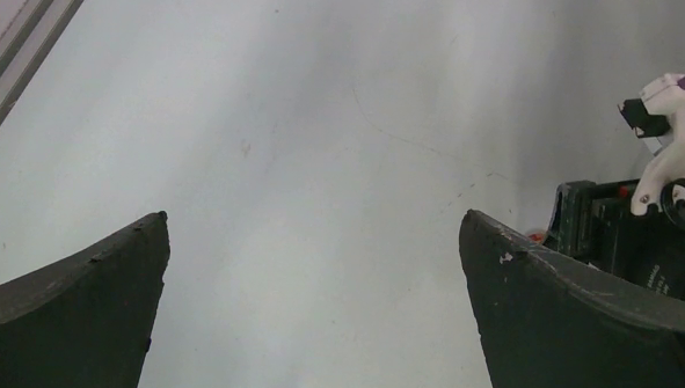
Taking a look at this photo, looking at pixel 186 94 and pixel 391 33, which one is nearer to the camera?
pixel 186 94

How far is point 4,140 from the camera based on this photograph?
35.2 centimetres

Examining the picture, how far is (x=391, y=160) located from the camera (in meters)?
0.415

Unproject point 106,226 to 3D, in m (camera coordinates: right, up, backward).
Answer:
(-0.173, -0.024, -0.356)

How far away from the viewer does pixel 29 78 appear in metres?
0.377

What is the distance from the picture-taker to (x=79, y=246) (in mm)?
350

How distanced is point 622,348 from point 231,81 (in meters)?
0.368

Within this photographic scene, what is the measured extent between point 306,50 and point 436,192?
0.534 ft

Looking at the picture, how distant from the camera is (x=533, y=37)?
1.550ft

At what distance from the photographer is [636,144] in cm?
47.3

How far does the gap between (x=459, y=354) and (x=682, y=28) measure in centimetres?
41.0

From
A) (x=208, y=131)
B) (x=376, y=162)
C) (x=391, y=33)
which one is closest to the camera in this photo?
(x=208, y=131)

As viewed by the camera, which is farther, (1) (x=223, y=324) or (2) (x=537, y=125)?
(2) (x=537, y=125)

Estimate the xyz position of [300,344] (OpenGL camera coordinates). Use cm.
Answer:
(-3.1, -11.0, -37.1)

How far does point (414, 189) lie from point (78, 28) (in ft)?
0.989

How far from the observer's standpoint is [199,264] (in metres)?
0.366

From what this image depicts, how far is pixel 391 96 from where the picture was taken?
1.402ft

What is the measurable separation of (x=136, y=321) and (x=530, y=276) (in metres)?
0.092

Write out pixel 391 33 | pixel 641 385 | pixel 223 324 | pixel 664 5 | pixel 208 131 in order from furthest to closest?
1. pixel 664 5
2. pixel 391 33
3. pixel 208 131
4. pixel 223 324
5. pixel 641 385

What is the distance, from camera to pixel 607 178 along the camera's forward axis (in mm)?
458

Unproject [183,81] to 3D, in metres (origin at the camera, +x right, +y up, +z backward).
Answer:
(-0.128, 0.090, -0.390)

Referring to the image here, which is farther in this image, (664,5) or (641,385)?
(664,5)

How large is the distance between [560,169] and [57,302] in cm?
43.9
